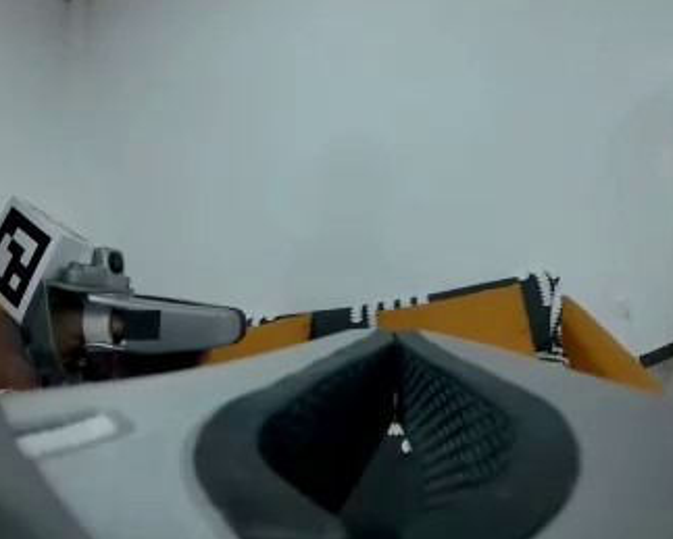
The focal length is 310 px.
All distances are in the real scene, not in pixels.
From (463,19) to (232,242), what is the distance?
55.38 inches

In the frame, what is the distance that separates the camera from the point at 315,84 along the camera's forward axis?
1151 millimetres

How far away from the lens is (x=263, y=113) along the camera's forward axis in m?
1.25

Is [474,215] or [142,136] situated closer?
[474,215]

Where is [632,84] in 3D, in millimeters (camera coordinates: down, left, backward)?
(-664, -1167, -750)

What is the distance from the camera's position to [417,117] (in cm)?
107.6

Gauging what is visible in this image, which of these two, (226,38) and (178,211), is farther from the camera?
(178,211)

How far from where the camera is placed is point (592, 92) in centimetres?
82.4

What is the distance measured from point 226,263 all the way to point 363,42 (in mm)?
1173

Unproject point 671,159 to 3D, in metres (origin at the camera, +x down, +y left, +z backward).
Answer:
(-0.353, -1.358, -0.788)

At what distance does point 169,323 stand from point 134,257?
71.62 inches

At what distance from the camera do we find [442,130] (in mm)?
1063

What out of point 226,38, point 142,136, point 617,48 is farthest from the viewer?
point 142,136

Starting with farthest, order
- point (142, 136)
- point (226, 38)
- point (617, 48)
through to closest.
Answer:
point (142, 136)
point (226, 38)
point (617, 48)

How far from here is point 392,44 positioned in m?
1.01

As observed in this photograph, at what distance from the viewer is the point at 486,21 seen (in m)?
0.86

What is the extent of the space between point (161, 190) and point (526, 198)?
1.71 meters

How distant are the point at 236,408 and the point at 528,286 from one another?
4.140 ft

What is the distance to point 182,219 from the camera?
1.53 meters

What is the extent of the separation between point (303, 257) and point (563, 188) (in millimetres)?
1117

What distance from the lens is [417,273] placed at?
127.0cm

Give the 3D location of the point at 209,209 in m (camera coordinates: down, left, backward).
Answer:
(-0.263, 0.608, -1.470)

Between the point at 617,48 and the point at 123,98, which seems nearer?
the point at 617,48
